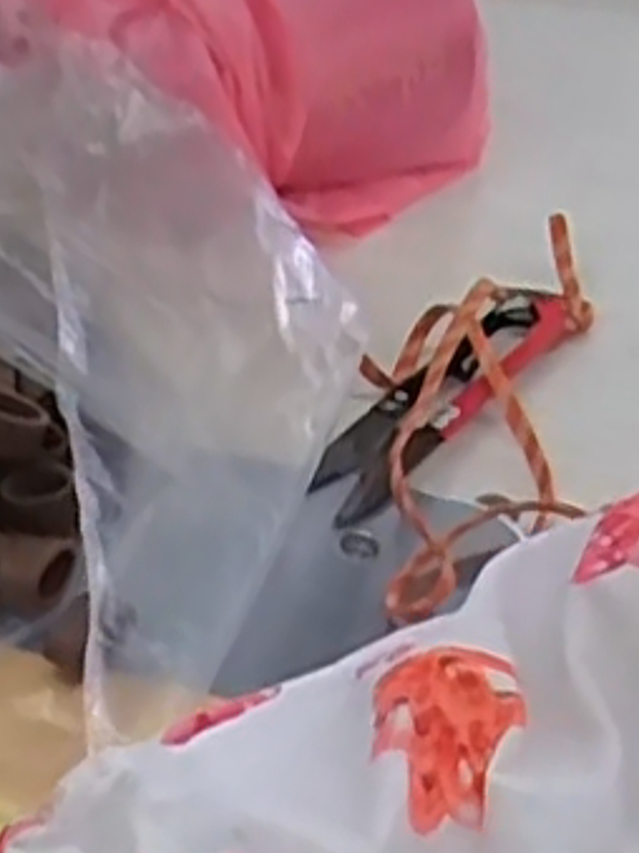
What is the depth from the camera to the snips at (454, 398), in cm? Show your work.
Edges: (334, 521), (565, 305)
Actual span parallel to the image plane ~ 8.2 cm
Span in the image = sqrt((565 - 334)**2 + (521 - 305)**2) = 316 px
Focal length ~ 1410 px
Distance from the camera = focal length * actual span / span in the image = 1410 * 8.2 / 316 = 36.6 cm
